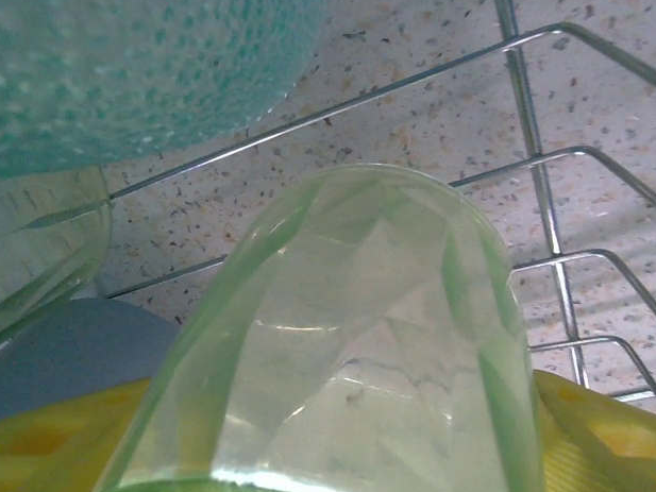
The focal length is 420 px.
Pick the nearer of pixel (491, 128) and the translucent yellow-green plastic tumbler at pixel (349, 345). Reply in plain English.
Of pixel (491, 128) and the translucent yellow-green plastic tumbler at pixel (349, 345), the one in front from the camera's view is the translucent yellow-green plastic tumbler at pixel (349, 345).
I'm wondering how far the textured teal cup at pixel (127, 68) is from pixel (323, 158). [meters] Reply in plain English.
The segment joining pixel (323, 158) and the textured teal cup at pixel (127, 68) has a length of 0.095 meters.
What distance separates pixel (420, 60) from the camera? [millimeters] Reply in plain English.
Pixel (420, 60) lies at roughly 124 millimeters from the camera.
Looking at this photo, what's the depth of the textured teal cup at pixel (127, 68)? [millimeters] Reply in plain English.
The textured teal cup at pixel (127, 68) lies at roughly 48 millimeters from the camera.
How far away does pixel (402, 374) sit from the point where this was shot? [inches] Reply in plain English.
Pixel (402, 374) lies at roughly 2.6 inches from the camera.
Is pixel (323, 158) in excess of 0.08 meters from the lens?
yes
